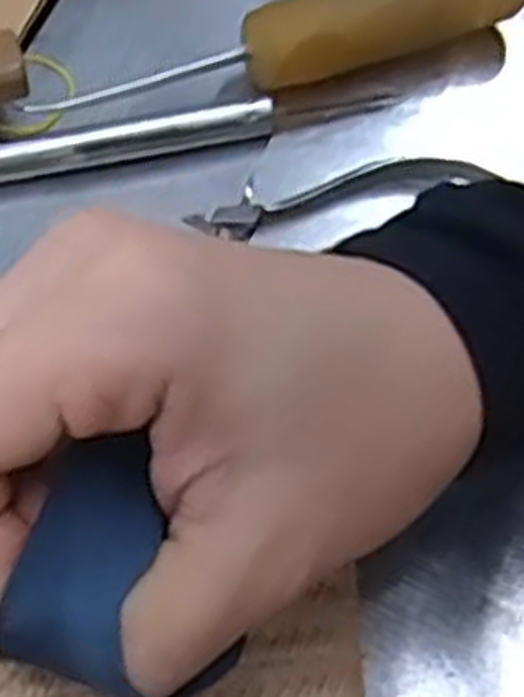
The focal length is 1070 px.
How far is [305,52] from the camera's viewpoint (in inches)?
14.41

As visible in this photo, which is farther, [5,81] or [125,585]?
[5,81]

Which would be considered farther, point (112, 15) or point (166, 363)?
point (112, 15)

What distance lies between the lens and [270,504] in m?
0.176

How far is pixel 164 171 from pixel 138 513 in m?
0.189

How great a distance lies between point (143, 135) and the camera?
0.342 meters

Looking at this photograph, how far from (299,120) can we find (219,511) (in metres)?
0.217

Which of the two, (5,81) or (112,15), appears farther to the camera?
(112,15)

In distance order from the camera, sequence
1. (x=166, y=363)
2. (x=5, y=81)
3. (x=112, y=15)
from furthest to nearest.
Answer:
(x=112, y=15), (x=5, y=81), (x=166, y=363)

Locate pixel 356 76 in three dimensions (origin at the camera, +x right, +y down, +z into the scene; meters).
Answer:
(0.031, -0.092, 0.373)

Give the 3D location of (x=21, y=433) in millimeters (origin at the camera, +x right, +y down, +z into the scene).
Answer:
(-38, 13, 167)

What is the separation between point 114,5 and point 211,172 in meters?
0.084

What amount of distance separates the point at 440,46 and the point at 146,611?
267 millimetres

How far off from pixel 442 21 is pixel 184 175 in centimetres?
10.2

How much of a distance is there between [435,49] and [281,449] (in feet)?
0.805

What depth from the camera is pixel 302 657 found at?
0.218 meters

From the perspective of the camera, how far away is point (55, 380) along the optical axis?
0.535 feet

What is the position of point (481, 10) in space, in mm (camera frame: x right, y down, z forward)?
(74, -116, 382)

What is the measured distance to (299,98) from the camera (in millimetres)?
367

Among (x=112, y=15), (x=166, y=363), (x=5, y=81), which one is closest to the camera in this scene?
(x=166, y=363)

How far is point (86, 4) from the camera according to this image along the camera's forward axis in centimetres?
38.7

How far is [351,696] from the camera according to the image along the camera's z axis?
0.738 feet

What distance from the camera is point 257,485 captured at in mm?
175
